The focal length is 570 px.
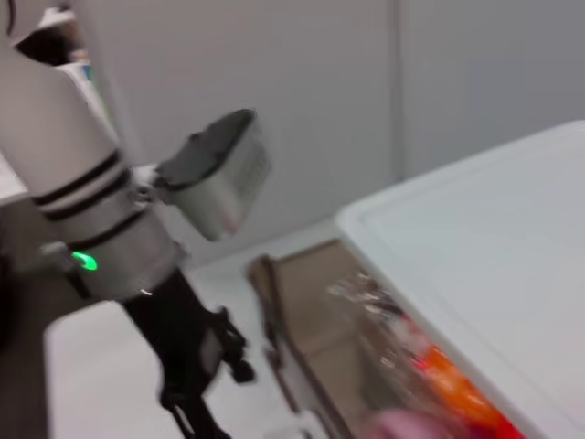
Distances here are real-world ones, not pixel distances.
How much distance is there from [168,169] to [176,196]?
0.088 ft

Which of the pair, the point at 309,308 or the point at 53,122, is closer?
the point at 53,122

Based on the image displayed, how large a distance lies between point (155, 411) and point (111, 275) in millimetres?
361

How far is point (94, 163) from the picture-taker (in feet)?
1.099

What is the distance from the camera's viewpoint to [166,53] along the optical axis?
28.06 inches

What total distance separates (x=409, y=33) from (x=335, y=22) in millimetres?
108

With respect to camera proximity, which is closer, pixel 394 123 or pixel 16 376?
pixel 394 123

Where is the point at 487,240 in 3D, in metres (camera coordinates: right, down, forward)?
(0.144, 0.018, 0.391)

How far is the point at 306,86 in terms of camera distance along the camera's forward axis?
32.13 inches

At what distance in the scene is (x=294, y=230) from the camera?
0.961 meters

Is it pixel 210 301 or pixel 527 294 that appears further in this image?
pixel 210 301

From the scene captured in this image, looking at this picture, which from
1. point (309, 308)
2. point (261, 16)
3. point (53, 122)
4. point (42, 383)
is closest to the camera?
point (53, 122)

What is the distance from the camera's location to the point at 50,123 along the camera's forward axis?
12.54 inches

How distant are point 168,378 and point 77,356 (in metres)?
0.394

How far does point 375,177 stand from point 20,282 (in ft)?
5.116

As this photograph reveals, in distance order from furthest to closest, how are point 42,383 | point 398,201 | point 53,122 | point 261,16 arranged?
point 42,383 → point 261,16 → point 398,201 → point 53,122

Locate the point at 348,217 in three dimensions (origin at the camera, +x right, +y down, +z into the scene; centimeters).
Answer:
(5.5, 0.2, 43.9)

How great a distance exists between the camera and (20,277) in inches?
81.59

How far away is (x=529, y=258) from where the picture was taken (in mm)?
372

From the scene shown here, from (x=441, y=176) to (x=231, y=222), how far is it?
0.211m

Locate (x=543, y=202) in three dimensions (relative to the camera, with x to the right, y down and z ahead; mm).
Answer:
(192, -8, 414)

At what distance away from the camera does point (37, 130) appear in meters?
0.316

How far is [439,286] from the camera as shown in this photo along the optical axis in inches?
14.17
